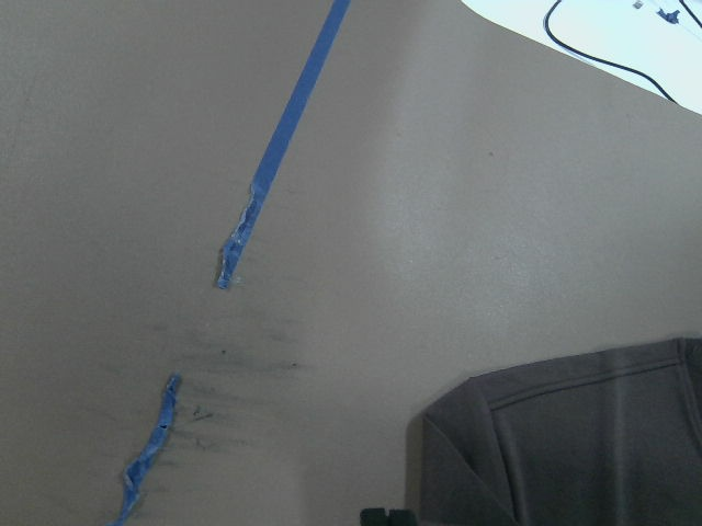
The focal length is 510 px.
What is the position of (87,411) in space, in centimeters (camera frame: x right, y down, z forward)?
(-10.8, 6.0, 20.8)

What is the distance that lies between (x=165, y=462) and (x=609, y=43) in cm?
60.6

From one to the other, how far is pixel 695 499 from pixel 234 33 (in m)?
0.359

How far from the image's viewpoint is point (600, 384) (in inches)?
10.64

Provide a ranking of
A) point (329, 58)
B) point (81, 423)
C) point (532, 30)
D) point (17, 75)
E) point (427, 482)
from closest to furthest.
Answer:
point (81, 423), point (427, 482), point (17, 75), point (329, 58), point (532, 30)

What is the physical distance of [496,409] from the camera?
25.1 cm

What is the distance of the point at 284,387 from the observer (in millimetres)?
231

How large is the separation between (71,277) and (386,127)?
0.186 meters

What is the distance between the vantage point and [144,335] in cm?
22.5

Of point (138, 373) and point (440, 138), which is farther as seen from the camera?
point (440, 138)

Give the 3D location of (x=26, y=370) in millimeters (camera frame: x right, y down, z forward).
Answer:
(-133, 43, 209)

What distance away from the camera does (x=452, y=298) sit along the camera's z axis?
0.270 metres

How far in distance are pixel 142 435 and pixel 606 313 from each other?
0.813 feet

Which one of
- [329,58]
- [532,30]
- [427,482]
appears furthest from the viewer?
[532,30]

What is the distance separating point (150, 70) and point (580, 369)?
28.4 cm

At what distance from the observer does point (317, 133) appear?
0.952 ft

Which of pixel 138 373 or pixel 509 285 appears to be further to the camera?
pixel 509 285

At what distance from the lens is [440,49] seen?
34.0 cm

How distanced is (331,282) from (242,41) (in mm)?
159

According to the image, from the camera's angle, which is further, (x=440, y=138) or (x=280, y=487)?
(x=440, y=138)

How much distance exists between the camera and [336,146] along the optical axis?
29.0cm

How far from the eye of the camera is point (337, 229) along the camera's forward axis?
0.269m

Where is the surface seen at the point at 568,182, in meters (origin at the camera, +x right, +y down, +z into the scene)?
(0.137, -0.053, 0.322)
